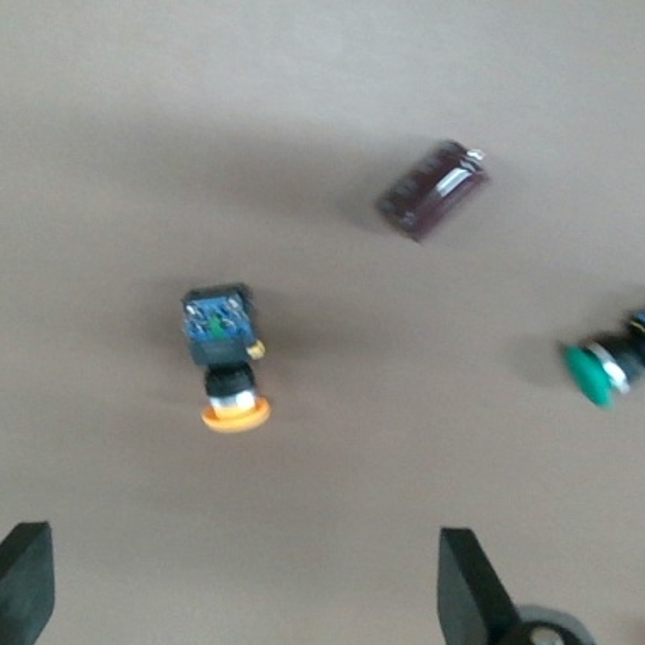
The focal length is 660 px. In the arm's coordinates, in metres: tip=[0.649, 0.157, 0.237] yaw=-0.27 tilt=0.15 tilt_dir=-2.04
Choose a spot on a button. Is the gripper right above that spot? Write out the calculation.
Button: at (223, 360)
Going straight down, the gripper lands at: (283, 301)
Offset right in the picture ~ -0.034 m
Offset up in the picture ~ -0.027 m
Picture right, in the arm's axes = (cos(yaw), sin(yaw)) = (cos(-0.27), sin(-0.27)) = (0.964, -0.267)
Picture up, in the arm's axes = (-sin(yaw), cos(yaw)) = (0.267, 0.964)
Move = offset right * picture right + offset up * picture up = -0.034 * (0.964, -0.267) + (-0.027) * (0.267, 0.964) = (-0.040, -0.017) m
Target = tip + move = (0.649, 0.157) + (-0.040, -0.017) = (0.609, 0.140) m
Length of the move = sqrt((-0.040)**2 + (-0.017)**2) = 0.043 m
Lined up (within 0.02 m)? 0.043 >= 0.02, so no
